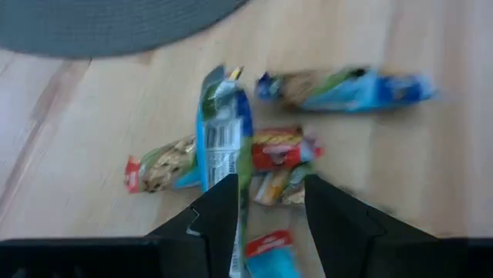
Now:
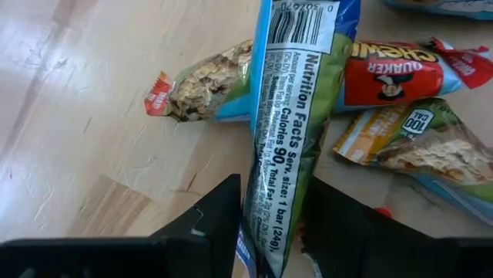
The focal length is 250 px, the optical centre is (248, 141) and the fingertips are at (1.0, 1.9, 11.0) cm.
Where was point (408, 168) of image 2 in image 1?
[293, 204]
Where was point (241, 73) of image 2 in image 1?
[188, 158]
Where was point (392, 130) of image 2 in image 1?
[283, 182]
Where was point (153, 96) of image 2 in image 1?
[127, 177]
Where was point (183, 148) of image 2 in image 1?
[150, 210]
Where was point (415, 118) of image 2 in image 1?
[294, 174]
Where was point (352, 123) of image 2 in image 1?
[262, 179]
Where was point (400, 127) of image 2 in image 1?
[287, 180]
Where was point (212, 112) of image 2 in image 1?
[170, 184]
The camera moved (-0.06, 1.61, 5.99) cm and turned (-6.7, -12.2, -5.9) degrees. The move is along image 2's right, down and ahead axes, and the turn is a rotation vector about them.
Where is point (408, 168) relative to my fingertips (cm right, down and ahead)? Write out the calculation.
In image 1: (293, 204)
Lens distortion: small
Without the rotation = (293, 204) rotated by (6.7, 12.2, 5.9) degrees = (344, 184)
Shift in x = 344 - 408 = -64 px
Pixels from centre = 344 - 248 = 96 px
Depth = (focal length * move right - pixels from centre * move ahead) / shift = (250 * (-0.06) - 96 * 5.99) / (-64) = (-15 - 575.04) / (-64) = -590.04 / (-64) = 9.2 cm
Right of the camera = (x - centre x) * depth / focal length = (408 - 248) * 9.2 / 250 = 5.9 cm
Down from the camera = (y - centre y) * depth / focal length = (168 - 141) * 9.2 / 250 = 1.0 cm
From the fingertips = (right, down, depth) - fingertips = (5.9, 1.0, 9.2) - (1.0, 1.9, 11.0) = (4.9, -0.9, -1.8) cm
Would closing now pinch that exact spot? maybe
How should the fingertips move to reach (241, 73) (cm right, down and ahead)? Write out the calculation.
In image 1: (188, 158)
Lens distortion: small
Without the rotation = (188, 158) rotated by (6.7, 12.2, 5.9) degrees = (242, 125)
Shift in y = 125 - 73 = 52 px
Pixels from centre = 125 - 141 = -16 px
Depth = (focal length * move down - pixels from centre * move ahead) / shift = (250 * 1.61 - (-16) * 5.99) / 52 = (402.5 - (-95.84)) / 52 = 498.34 / 52 = 9.6 cm
Right of the camera = (x - centre x) * depth / focal length = (241 - 248) * 9.6 / 250 = -0.3 cm
Down from the camera = (y - centre y) * depth / focal length = (73 - 141) * 9.6 / 250 = -2.6 cm
From the fingertips = (right, down, depth) - fingertips = (-0.3, -2.6, 9.6) - (1.0, 1.9, 11.0) = (-1.3, -4.5, -1.4) cm
Would closing now pinch that exact spot? no
